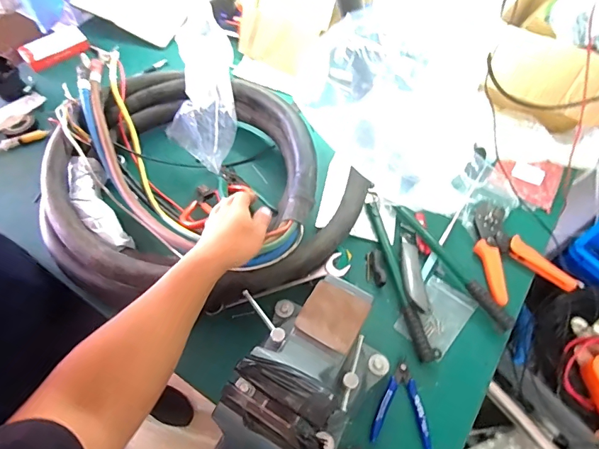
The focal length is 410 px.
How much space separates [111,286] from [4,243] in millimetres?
156

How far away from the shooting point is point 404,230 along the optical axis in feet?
2.48

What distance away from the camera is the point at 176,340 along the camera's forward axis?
410mm

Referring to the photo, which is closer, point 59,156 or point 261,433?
point 261,433

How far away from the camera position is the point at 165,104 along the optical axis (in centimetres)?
85.2

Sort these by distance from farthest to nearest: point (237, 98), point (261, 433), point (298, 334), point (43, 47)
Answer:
1. point (43, 47)
2. point (237, 98)
3. point (298, 334)
4. point (261, 433)

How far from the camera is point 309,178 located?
66.9 cm

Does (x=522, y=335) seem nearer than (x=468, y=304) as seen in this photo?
No

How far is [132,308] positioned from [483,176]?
0.70 meters

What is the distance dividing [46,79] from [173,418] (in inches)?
37.69

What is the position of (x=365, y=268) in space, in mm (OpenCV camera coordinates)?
(109, 75, 711)

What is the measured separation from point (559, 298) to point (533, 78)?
1.358 feet

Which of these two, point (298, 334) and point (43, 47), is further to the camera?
point (43, 47)

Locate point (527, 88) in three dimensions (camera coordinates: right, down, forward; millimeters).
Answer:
(436, -263, 832)

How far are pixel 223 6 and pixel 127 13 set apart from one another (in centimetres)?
25.5

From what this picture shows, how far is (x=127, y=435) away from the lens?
34.3cm

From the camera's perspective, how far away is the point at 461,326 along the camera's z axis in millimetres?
667

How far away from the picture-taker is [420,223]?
2.517 feet

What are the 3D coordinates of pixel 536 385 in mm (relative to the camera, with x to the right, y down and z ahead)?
(394, 271, 723)

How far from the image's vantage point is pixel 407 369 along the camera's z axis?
0.62 m

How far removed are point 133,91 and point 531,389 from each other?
0.94m

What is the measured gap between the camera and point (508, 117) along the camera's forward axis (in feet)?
2.77

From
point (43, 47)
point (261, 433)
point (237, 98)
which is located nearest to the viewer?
point (261, 433)
